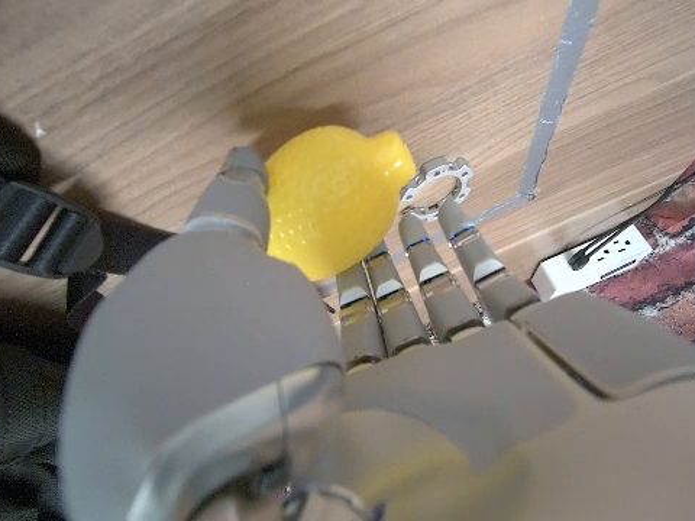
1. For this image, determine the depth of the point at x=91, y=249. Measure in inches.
6.1 in.
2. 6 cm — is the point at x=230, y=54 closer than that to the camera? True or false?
False.
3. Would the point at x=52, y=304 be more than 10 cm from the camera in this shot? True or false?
True.
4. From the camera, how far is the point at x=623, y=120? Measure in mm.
241 mm.
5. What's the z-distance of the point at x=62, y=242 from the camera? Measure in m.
0.145 m.
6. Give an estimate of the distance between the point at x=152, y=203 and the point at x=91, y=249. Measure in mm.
37 mm.
